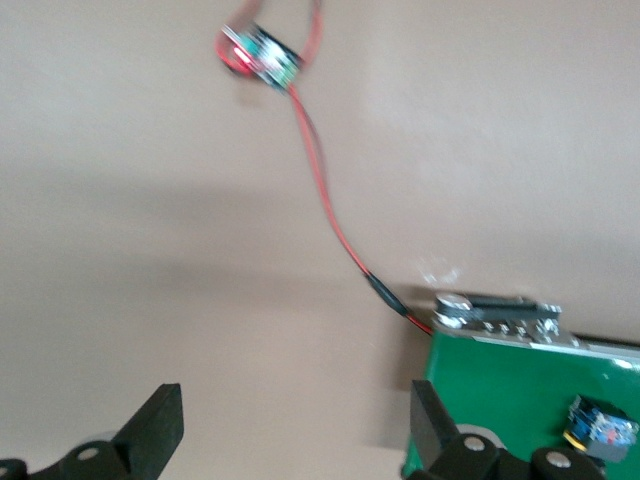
Report the depth value at pixel (x=380, y=359).
40.5 centimetres

From the camera, how far is pixel (x=399, y=166)?
36.3 centimetres

How far into the scene is pixel (x=52, y=137), counting from the camera?
35.9 centimetres

How distant is pixel (x=127, y=317) from pixel (x=380, y=359)?
26.5 centimetres

How far off is pixel (x=127, y=317) from whoever took this picture?
39.6 centimetres

At what distance from the camera does pixel (x=570, y=288) appear?
38.7 centimetres

Distance of pixel (x=510, y=79) from the lens?
34.5 centimetres

Measure the straight-line distance from pixel (x=33, y=283) to pixel (x=52, y=137).
14.8 centimetres

